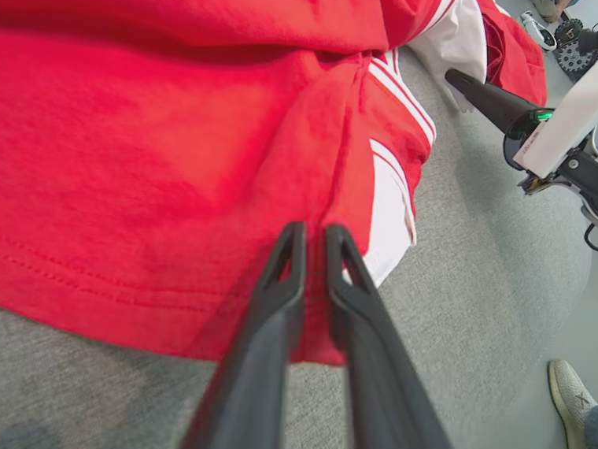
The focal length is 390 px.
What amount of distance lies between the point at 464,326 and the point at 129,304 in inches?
7.72

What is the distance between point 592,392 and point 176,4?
1427mm

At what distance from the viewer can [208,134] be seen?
15.1 centimetres

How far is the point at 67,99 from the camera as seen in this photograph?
12.6 cm

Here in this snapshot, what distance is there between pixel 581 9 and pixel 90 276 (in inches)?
152.91

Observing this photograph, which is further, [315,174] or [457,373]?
[457,373]

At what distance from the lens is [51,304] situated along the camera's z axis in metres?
0.109

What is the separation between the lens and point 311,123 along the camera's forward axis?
0.148m

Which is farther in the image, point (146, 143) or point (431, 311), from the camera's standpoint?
point (431, 311)

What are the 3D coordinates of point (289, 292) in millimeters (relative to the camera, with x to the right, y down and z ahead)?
(-2, 14, 80)

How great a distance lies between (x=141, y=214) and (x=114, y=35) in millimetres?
69

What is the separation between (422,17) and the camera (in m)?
0.244

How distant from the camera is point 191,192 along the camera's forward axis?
136 mm

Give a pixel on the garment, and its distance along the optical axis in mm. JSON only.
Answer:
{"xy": [75, 142], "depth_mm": 124}

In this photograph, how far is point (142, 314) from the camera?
12.0 cm

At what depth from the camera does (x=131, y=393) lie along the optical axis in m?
0.117

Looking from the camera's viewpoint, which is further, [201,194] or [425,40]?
[425,40]

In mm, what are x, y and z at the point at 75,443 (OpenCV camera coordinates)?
(-62, 61, 105)
